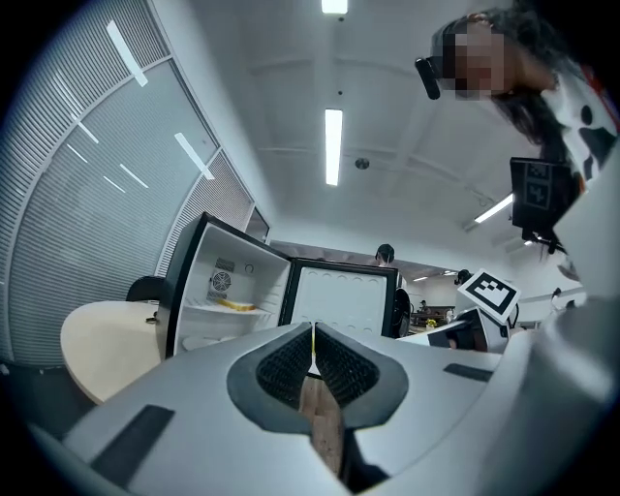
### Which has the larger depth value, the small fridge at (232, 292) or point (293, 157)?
Point (293, 157).

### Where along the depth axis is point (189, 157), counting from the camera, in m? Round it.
1.0 m.

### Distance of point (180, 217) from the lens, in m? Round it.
1.1 m.

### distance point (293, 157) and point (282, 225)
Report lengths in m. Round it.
1.5 m.

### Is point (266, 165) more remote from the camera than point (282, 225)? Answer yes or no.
No.

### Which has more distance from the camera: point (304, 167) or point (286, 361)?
Point (304, 167).

